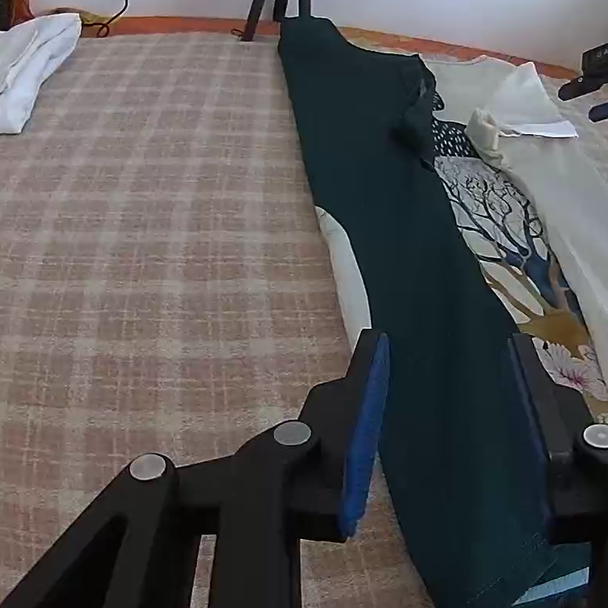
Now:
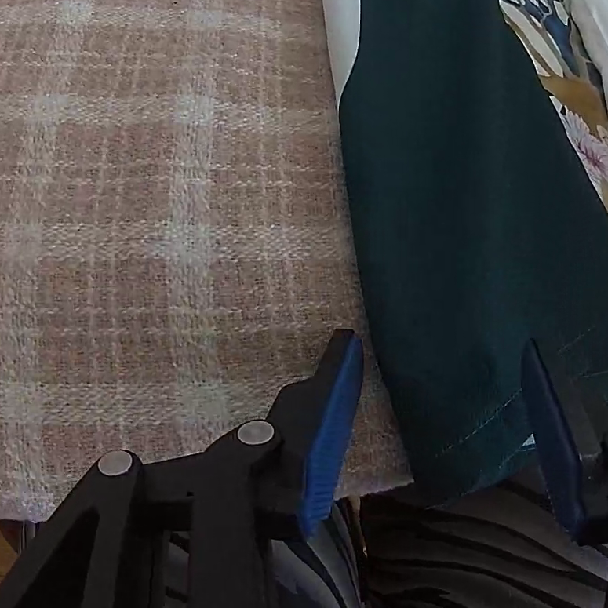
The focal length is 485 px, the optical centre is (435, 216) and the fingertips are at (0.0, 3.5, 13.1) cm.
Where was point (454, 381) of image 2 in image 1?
[468, 556]
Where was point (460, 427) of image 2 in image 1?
[471, 592]
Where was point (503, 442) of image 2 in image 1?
[508, 593]
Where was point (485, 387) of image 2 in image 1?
[492, 559]
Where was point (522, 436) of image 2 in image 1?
[519, 591]
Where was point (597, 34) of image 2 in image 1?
[572, 259]
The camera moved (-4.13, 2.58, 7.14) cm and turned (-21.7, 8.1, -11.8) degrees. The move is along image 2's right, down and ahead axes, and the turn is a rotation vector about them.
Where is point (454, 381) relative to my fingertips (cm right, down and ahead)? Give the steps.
Match in image 1: (468, 556)
Lens distortion: too large to triangulate
Estimated depth ≈ 12.4 cm
Right of the camera ≈ 0.5 cm
Down from the camera ≈ 4.4 cm
From the fingertips = (right, down, depth) − fingertips = (0.5, 4.4, 12.4) − (0.0, 3.5, 13.1) = (0.5, 0.9, -0.7) cm
Between the fingers? yes
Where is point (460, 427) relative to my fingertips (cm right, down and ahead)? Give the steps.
Match in image 1: (471, 592)
Lens distortion: too large to triangulate
Estimated depth ≈ 11.7 cm
Right of the camera ≈ 0.6 cm
Down from the camera ≈ 5.5 cm
From the fingertips = (right, down, depth) − fingertips = (0.6, 5.5, 11.7) − (0.0, 3.5, 13.1) = (0.6, 2.0, -1.4) cm
Between the fingers? maybe
